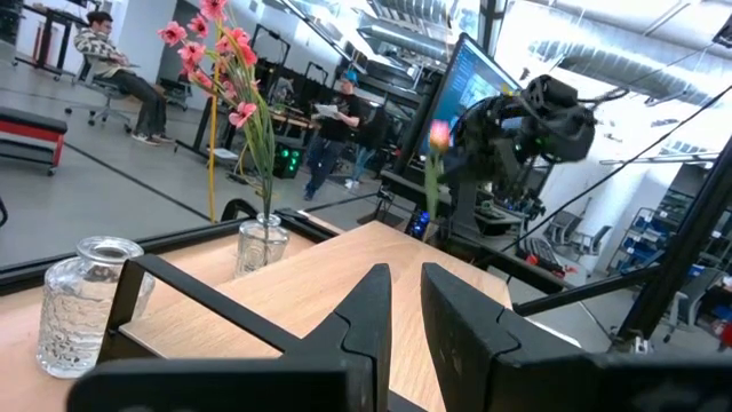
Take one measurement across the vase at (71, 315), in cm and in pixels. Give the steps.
Actual size ≈ 11.0 cm
Edges: (47, 372), (105, 237)
Apparent size = √((105 - 47)² + (372 - 237)²) = 147 px
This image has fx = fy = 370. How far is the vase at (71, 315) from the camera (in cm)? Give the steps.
Depth = focal length × actual size / apparent size = 370 × 11.0 / 147 = 27.7 cm
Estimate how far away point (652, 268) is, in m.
0.640
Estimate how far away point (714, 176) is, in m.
0.607
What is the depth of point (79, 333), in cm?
27.6
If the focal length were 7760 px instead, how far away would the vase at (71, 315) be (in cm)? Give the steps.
Depth = focal length × actual size / apparent size = 7760 × 11.0 / 147 = 580.7 cm
